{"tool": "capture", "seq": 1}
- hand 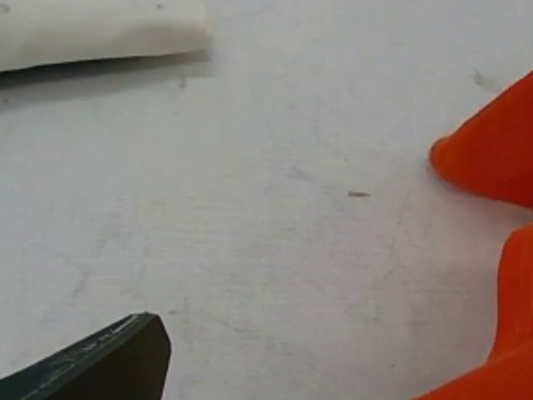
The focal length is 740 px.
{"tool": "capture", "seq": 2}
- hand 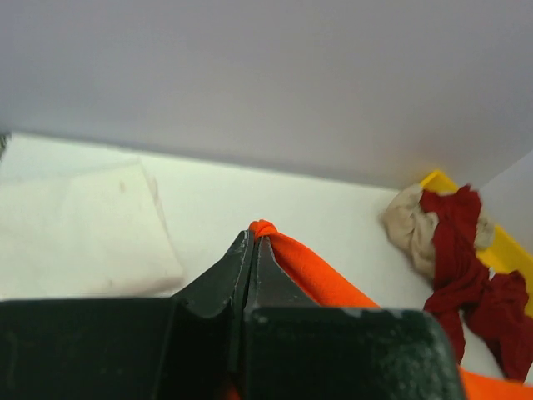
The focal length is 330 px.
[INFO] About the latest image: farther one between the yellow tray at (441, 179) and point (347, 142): The yellow tray at (441, 179).
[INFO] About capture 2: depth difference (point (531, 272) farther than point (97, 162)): 18.2 cm.
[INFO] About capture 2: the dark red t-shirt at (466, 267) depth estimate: 65.3 cm.
